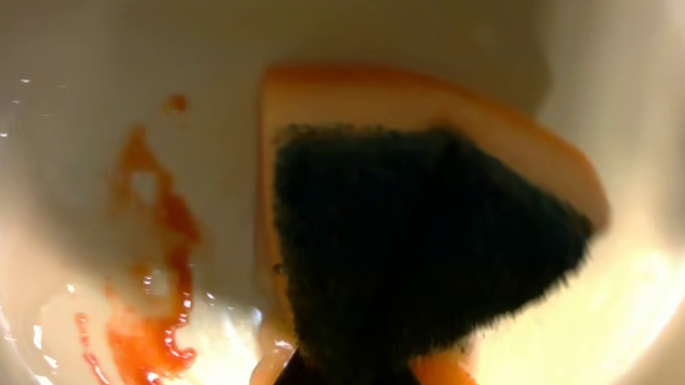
I want to know how far the spot at (x=182, y=50) is from the spot at (x=659, y=360). Answer in millimetres. No need to be exact. Number only.
152
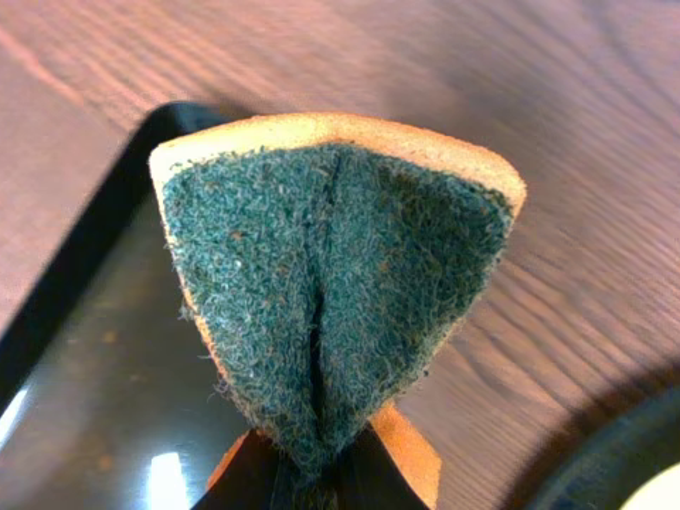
I want to know how far the spot at (x=6, y=370) is from the spot at (x=41, y=259). Answer in millimetres. No need to be exact. Number only.
67
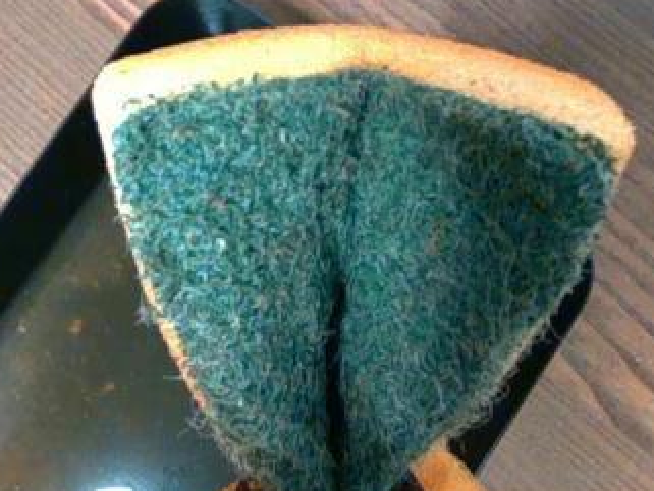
I want to know how far the spot at (x=333, y=408) is from the spot at (x=377, y=441). Answer in millimetres. No need to be exact. Number only.
6
